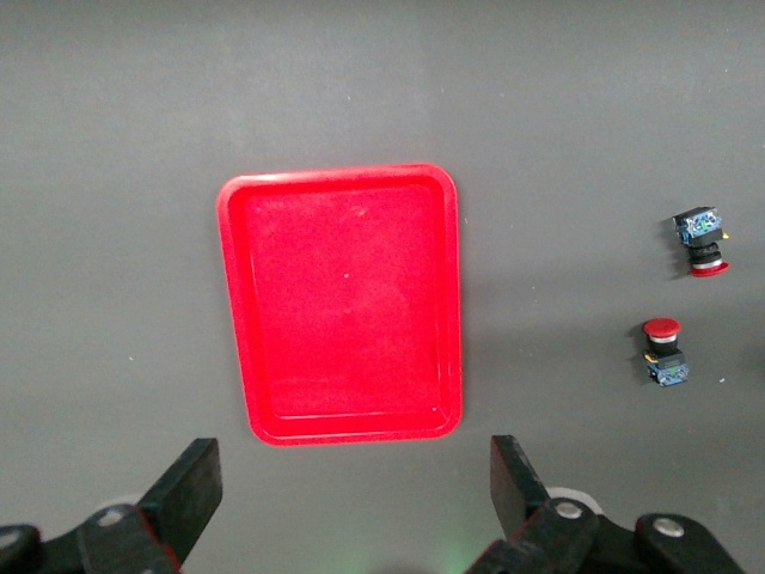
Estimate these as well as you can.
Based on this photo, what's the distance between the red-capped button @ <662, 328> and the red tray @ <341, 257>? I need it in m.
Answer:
~0.393 meters.
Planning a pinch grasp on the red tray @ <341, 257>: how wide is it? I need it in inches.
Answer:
~10.5 inches.
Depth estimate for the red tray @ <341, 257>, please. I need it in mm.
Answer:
~549 millimeters.
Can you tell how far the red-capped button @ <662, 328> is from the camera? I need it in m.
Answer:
~0.550 meters.
